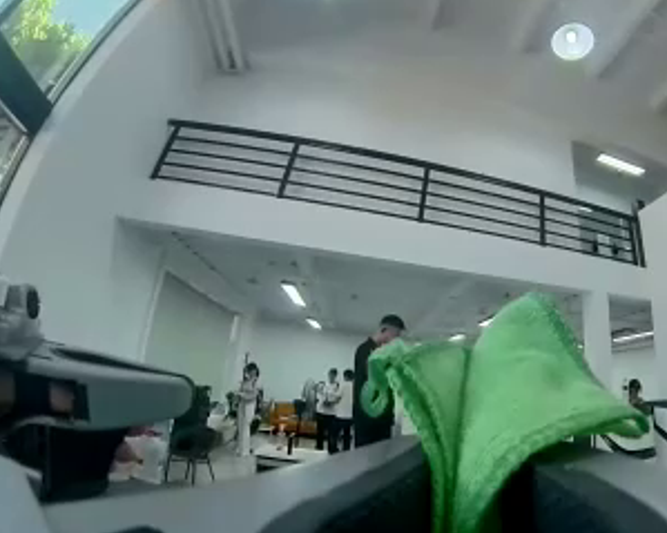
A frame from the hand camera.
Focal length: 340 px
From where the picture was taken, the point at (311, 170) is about 144 in away.
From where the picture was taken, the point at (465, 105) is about 155 in away.
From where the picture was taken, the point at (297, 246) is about 129 in away.
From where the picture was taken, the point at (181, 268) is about 196 in away.
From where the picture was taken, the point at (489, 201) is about 138 in away.
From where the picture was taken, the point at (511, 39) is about 152 in away.
